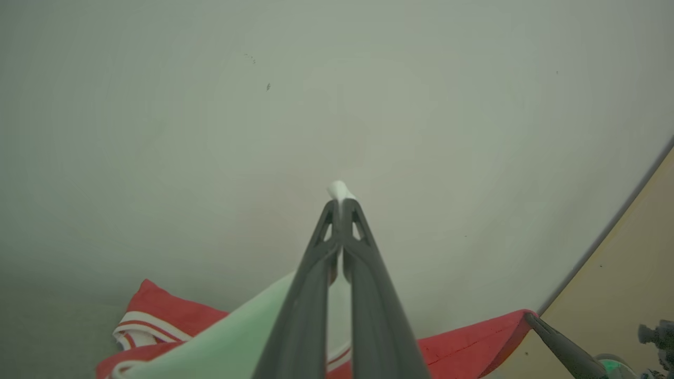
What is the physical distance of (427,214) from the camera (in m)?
0.523

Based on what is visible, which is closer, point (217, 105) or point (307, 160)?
point (217, 105)

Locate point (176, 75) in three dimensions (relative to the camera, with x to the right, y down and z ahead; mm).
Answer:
(-176, -137, 273)

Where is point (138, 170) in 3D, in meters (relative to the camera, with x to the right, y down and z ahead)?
(-0.231, -0.034, 0.289)

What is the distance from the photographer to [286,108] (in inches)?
13.17

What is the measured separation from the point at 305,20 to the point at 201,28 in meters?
0.118

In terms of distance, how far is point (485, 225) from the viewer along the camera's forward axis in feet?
2.008

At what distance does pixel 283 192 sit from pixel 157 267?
0.647 feet

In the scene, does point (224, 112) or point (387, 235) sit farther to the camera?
point (387, 235)

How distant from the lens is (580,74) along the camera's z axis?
1.694 ft

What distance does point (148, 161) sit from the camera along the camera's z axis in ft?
0.954

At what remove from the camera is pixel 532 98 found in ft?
1.635

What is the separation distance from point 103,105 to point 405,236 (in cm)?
49.6

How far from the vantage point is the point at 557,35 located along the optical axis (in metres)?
0.450

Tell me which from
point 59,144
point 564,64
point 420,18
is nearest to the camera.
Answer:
point 59,144

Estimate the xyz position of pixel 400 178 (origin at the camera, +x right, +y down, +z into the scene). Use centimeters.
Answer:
(11.4, -3.9, 45.9)

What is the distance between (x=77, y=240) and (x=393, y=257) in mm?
492

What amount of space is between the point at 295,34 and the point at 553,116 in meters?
0.582

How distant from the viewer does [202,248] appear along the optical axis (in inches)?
13.98

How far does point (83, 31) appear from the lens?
0.747 feet

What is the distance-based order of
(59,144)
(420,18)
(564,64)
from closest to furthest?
(59,144) → (420,18) → (564,64)

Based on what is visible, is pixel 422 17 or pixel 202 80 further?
pixel 422 17

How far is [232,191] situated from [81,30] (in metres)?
0.218
